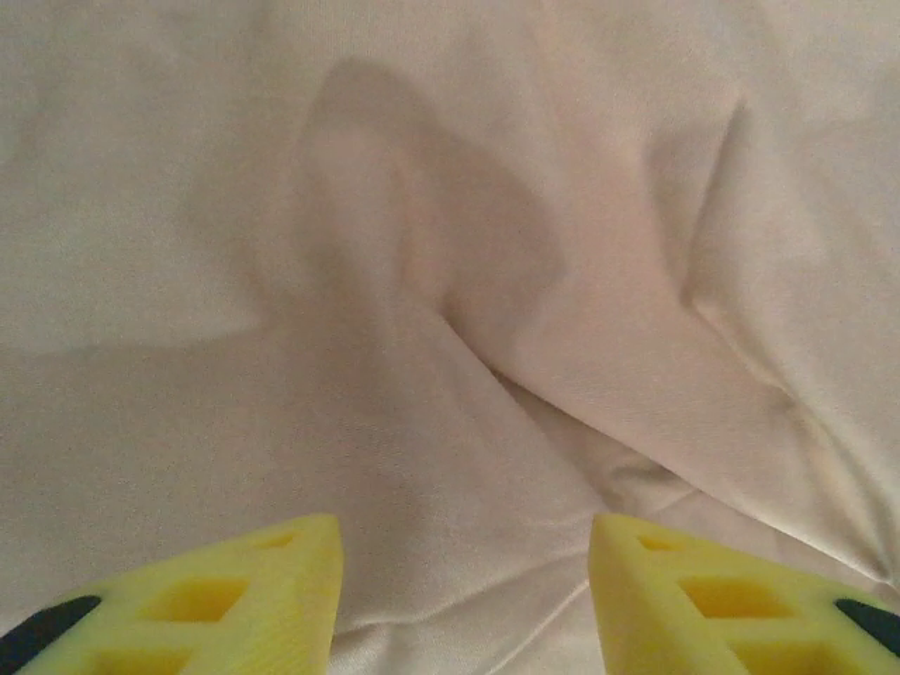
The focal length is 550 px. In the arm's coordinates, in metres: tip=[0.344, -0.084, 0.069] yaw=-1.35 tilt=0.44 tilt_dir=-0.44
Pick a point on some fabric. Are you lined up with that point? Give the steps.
Fabric: at (464, 277)
Where the gripper would land: (408, 453)
Offset right in the image ~ 0.015 m
Offset up in the image ~ 0.046 m
Image right, in the arm's axes = (cos(yaw), sin(yaw)) = (cos(-1.35), sin(-1.35)) = (0.219, -0.976)
Image up, in the arm's axes = (-sin(yaw), cos(yaw)) = (0.976, 0.219)
Move = offset right * image right + offset up * image up = 0.015 * (0.219, -0.976) + 0.046 * (0.976, 0.219) = (0.048, -0.005) m
Goal = tip + move = (0.344, -0.084) + (0.048, -0.005) = (0.392, -0.089) m
Length of the move = sqrt(0.048**2 + (-0.005)**2) = 0.048 m
Lined up (within 0.02 m)? 0.048 >= 0.02, so no
